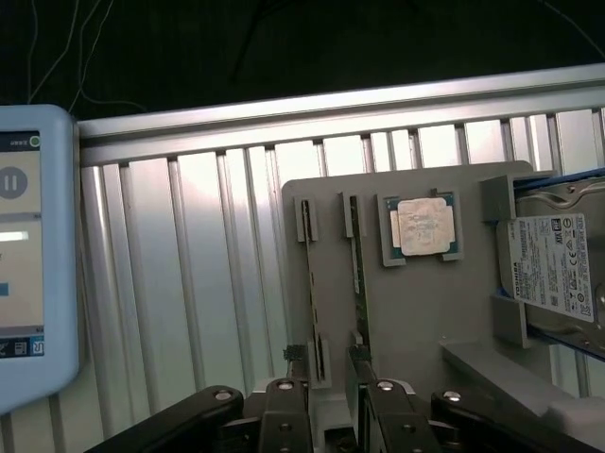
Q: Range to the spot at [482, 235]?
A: ~30.1 cm
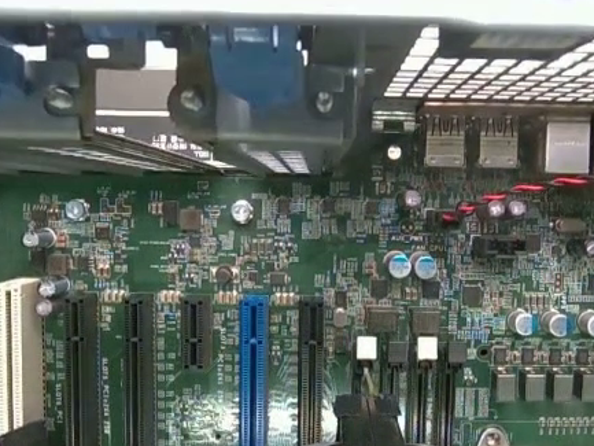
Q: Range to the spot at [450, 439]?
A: ~19.4 cm
